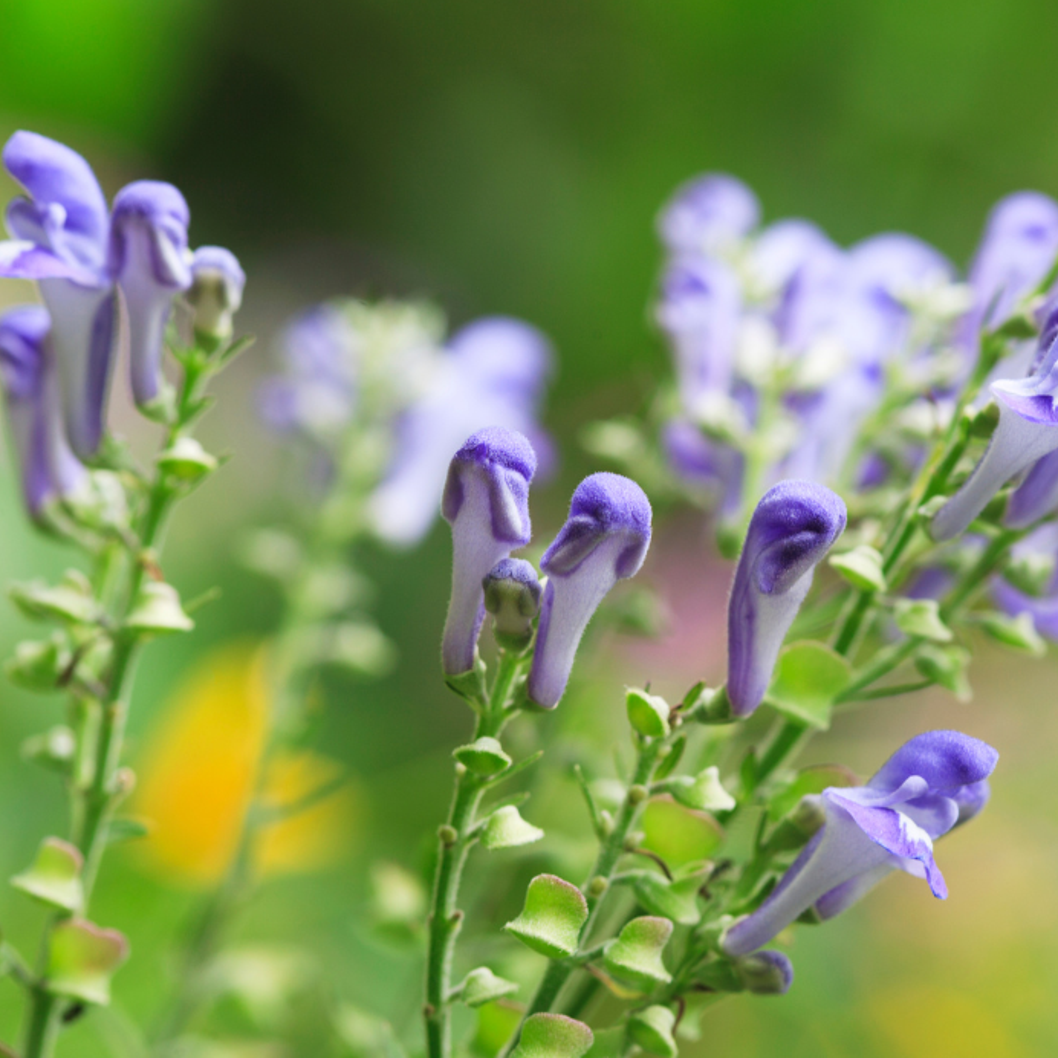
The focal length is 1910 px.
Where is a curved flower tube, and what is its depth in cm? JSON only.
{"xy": [61, 272], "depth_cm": 12.9}
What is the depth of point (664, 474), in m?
0.17
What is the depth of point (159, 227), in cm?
12.7
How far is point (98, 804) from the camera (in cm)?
13.3
